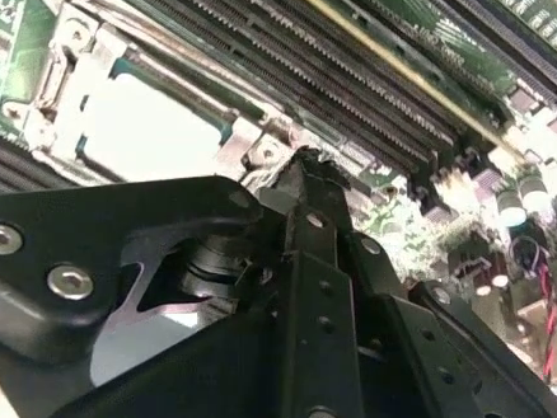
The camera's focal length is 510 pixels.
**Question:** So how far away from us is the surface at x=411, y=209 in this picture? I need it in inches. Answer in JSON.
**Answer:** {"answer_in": 7.2}

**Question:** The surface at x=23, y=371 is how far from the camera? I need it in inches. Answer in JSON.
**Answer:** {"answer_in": 2.6}

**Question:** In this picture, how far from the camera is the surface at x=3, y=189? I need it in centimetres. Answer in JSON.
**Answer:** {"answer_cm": 21.1}

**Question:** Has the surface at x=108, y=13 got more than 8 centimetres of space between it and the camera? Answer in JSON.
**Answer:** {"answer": true}

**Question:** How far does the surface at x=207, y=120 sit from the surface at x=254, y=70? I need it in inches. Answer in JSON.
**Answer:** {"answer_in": 0.9}

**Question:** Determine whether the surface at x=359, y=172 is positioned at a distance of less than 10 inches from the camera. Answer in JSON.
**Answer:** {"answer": true}

